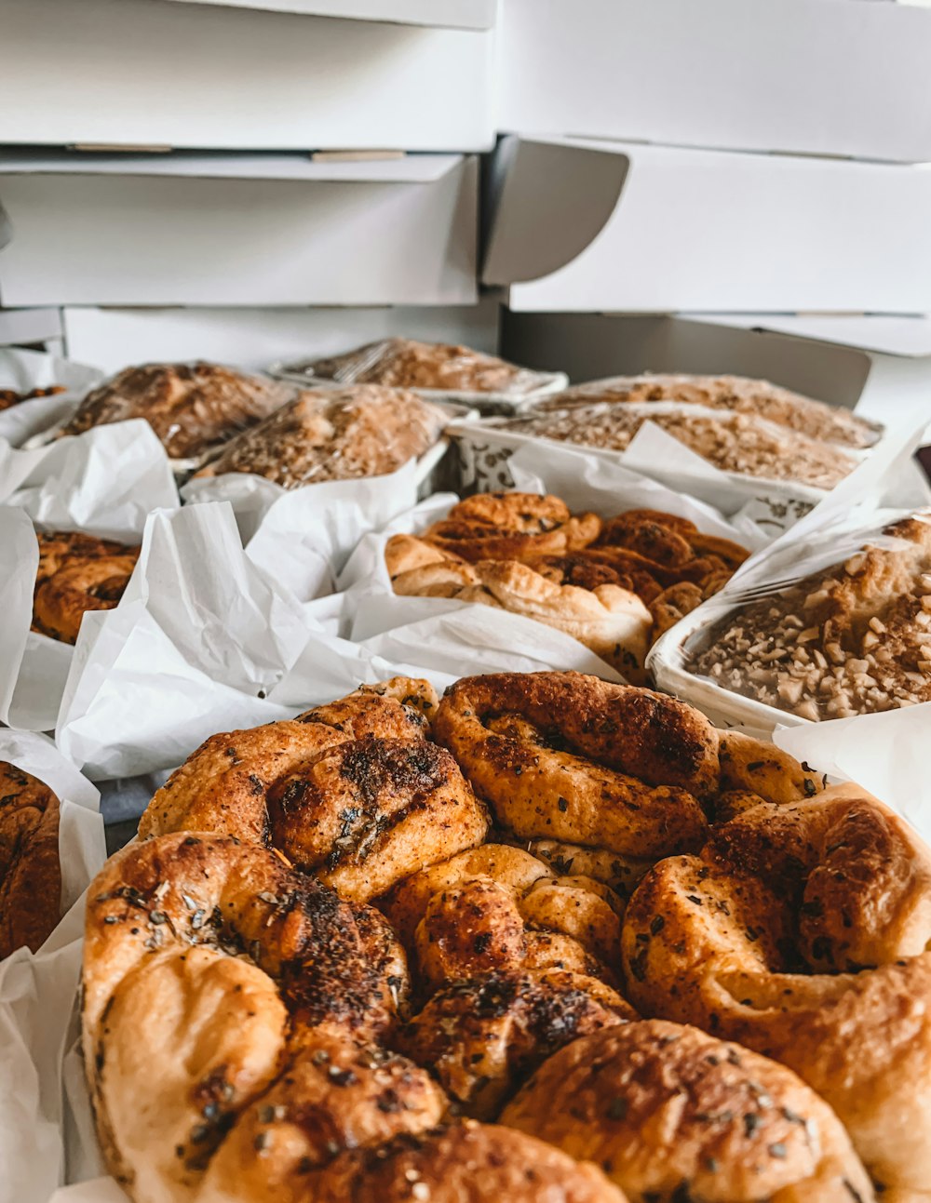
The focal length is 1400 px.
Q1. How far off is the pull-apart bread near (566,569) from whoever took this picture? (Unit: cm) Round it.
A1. The depth at the pull-apart bread near (566,569) is 79 centimeters.

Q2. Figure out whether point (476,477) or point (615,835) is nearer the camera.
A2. In the depth comparison of point (615,835) and point (476,477), the closer one is point (615,835).

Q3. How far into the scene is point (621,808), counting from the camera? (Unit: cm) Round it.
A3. Point (621,808) appears at a camera distance of 55 centimeters.

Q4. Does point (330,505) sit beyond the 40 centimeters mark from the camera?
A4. Yes.

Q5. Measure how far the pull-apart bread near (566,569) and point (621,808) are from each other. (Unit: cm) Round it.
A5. The actual distance between the pull-apart bread near (566,569) and point (621,808) is close to 26 centimeters.

